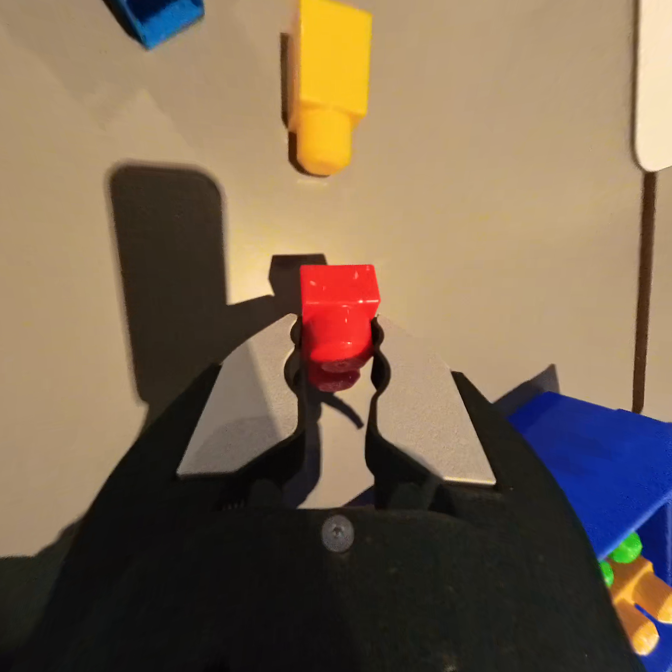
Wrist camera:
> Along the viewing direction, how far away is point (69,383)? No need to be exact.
About 14 centimeters.
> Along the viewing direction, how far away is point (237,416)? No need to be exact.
About 7 centimeters.
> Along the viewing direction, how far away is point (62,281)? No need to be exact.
About 13 centimeters.
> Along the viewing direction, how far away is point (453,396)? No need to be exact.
About 8 centimeters.
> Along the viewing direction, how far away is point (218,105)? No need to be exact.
About 14 centimeters.
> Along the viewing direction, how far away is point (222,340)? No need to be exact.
About 16 centimeters.
